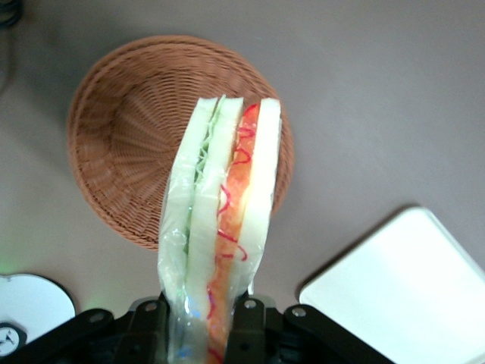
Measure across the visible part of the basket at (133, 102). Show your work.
True size: about 26.7 cm
Opposite edges: (88, 203), (215, 44)
Size in pixels = sqrt((215 - 88)^2 + (203 - 44)^2) = 203 px
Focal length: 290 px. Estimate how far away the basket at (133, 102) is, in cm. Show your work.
Distance = focal length * true size / size in pixels = 290 * 26.7 / 203 = 38.1 cm
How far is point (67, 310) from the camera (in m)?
0.527
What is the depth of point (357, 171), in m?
0.442
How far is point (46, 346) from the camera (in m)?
0.091
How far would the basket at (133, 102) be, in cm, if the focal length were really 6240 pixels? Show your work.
Distance = focal length * true size / size in pixels = 6240 * 26.7 / 203 = 820.7 cm
